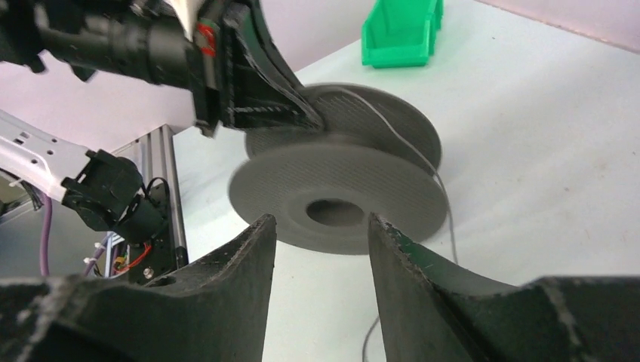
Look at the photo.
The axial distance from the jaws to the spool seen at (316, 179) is 8.0 centimeters.
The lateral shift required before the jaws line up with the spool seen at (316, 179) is 0.4 centimeters to the left.
